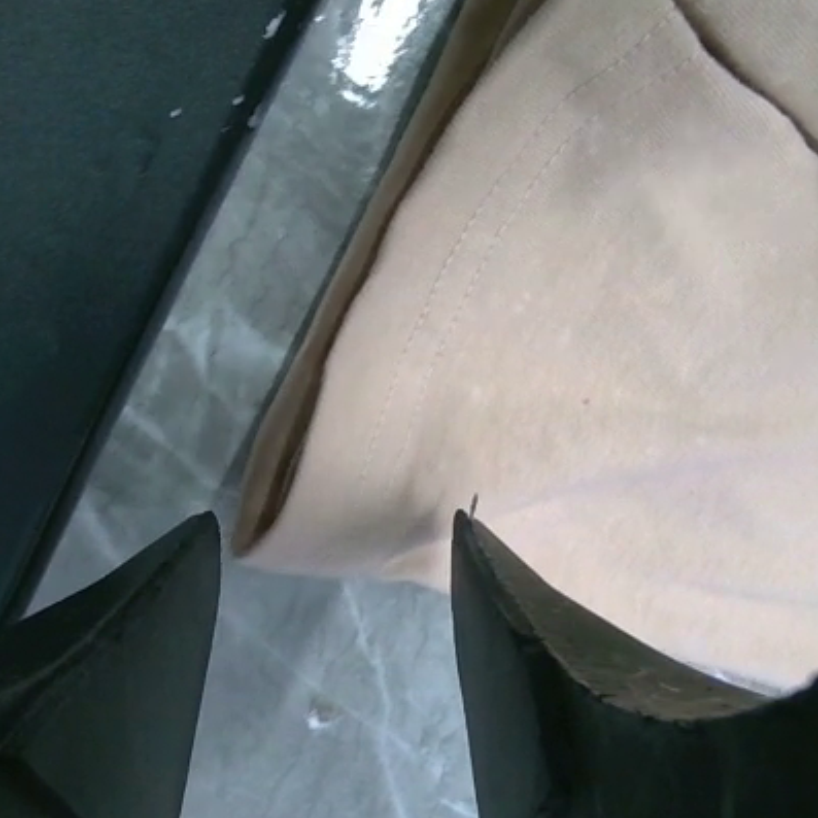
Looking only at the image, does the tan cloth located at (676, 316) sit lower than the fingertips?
no

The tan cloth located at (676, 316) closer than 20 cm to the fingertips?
yes

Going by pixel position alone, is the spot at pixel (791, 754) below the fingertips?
yes

